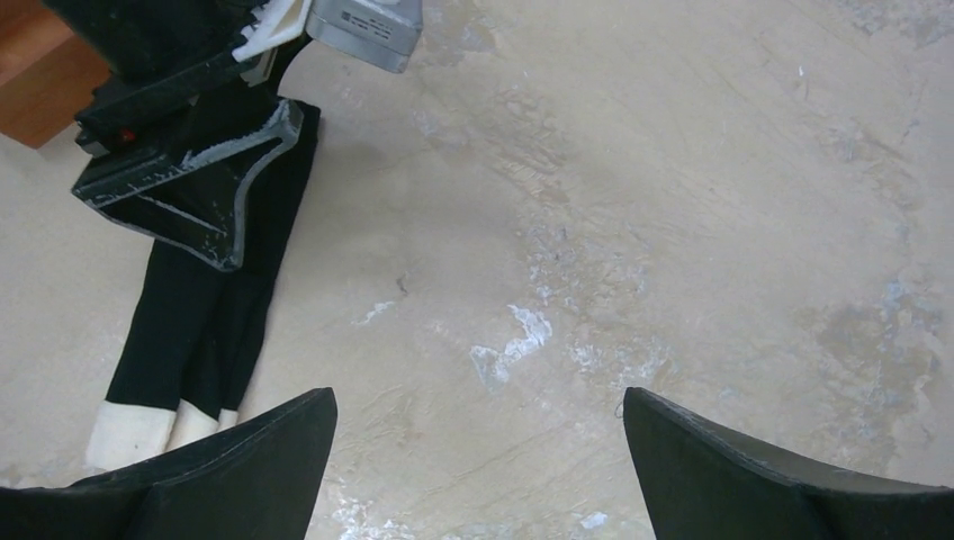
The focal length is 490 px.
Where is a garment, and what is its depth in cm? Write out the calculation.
Position in the image: (197, 331)
Endpoints: (148, 268), (267, 307)
Size in the image = √((267 − 148)² + (307 − 268)²) = 125 px
Physical size ≈ 7.5 cm
Depth = focal length × physical size ÷ size in the image = 490 × 7.5 ÷ 125 = 29.4 cm
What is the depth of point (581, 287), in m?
0.326
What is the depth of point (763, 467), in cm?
8.0
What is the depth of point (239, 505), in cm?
8.6
